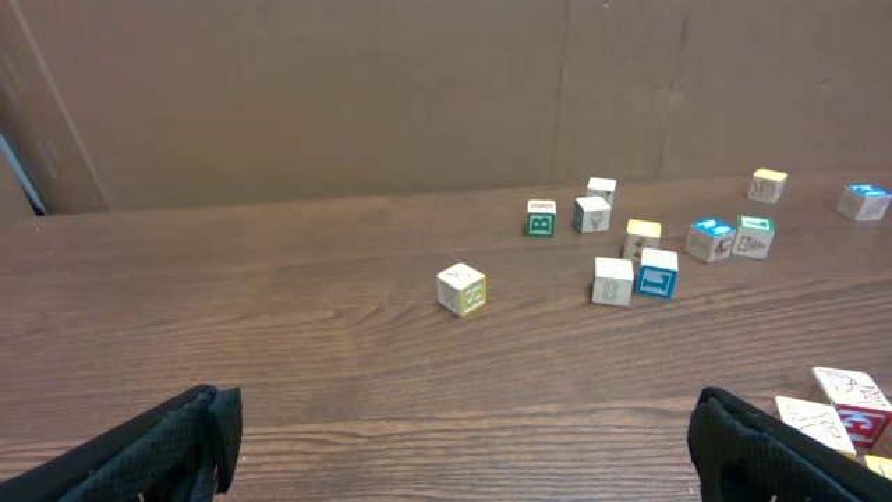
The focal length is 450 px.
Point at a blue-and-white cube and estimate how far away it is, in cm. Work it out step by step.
Position in the image: (658, 272)
Endpoints: (654, 294), (662, 250)
Size in the image = sqrt((662 - 654)^2 + (294 - 250)^2) = 45 px
True size: about 3.9 cm
Depth = focal length * true size / size in the image = 450 * 3.9 / 45 = 39.0 cm
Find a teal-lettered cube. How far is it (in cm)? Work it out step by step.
Position in the image: (540, 208)
Endpoints: (541, 201), (541, 236)
Size in the image = 236 - 201 = 35 px
True size: about 3.8 cm
Depth = focal length * true size / size in the image = 450 * 3.8 / 35 = 48.9 cm
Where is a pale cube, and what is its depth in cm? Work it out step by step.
Position in the image: (615, 271)
Endpoints: (611, 305), (615, 259)
Size in the image = sqrt((615 - 611)^2 + (305 - 259)^2) = 46 px
True size: about 3.9 cm
Depth = focal length * true size / size in the image = 450 * 3.9 / 46 = 38.2 cm
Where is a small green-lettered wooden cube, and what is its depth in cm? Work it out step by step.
Position in the image: (754, 239)
Endpoints: (749, 257), (758, 218)
Size in the image = sqrt((758 - 749)^2 + (257 - 218)^2) = 40 px
True size: about 3.9 cm
Depth = focal length * true size / size in the image = 450 * 3.9 / 40 = 43.9 cm
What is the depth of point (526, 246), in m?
0.479
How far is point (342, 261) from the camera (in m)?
0.472
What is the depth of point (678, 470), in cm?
25.3
